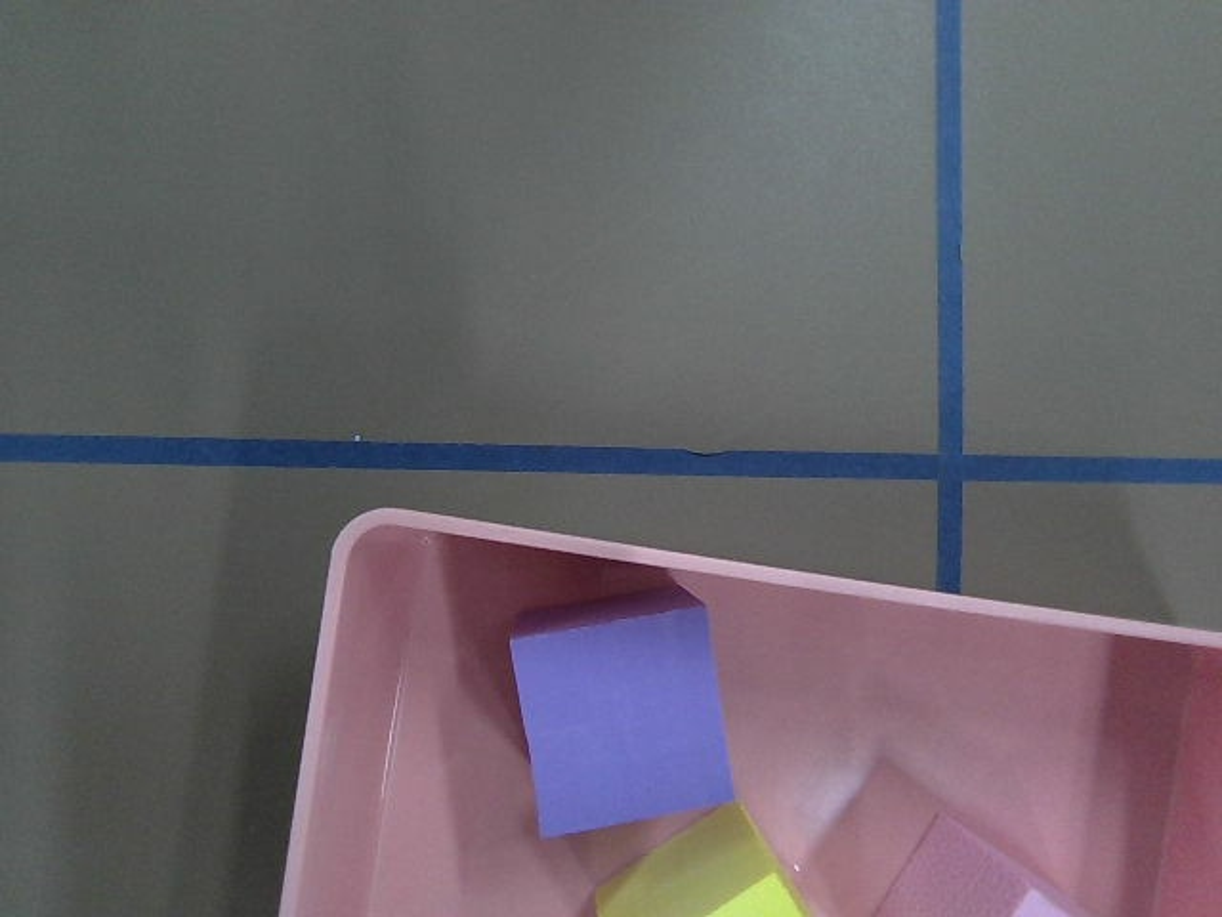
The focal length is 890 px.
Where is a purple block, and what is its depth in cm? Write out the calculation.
Pixel: (617, 673)
Opposite edges: (525, 725), (717, 695)
Size in the image = √((717 − 525)² + (725 − 695)²) = 194 px
Actual size ≈ 6.0 cm
Distance from the camera = focal length × actual size ÷ size in the image = 890 × 6.0 ÷ 194 = 27.5 cm
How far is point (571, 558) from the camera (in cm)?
32.9
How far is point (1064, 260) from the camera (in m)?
0.348
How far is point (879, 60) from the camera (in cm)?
34.0
